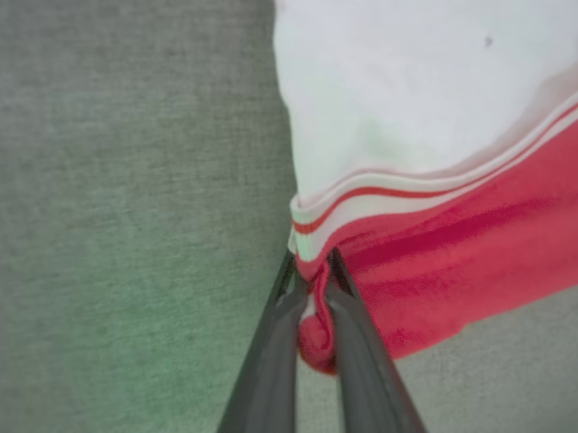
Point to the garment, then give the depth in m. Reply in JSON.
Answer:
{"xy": [474, 240], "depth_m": 0.102}

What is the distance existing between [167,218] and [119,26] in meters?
0.052

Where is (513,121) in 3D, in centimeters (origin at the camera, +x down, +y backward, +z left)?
(-3.3, -9.3, -7.7)

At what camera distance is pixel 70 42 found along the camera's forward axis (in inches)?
3.03

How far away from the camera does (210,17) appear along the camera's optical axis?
78mm

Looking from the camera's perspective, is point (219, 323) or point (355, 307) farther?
point (219, 323)

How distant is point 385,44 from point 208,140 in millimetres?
58

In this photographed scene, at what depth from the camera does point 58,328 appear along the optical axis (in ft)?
0.305

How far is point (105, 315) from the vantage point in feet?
0.306

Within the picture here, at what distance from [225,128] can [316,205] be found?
0.034 m

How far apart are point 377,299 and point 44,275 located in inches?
4.05

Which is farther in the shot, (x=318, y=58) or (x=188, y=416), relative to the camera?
(x=188, y=416)

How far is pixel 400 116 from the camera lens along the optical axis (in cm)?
8.7

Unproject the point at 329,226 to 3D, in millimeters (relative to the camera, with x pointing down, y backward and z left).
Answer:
(3, -87, -12)

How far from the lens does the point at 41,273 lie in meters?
0.089

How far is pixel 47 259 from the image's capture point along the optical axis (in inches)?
3.47

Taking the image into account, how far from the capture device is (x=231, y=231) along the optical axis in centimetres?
9.0
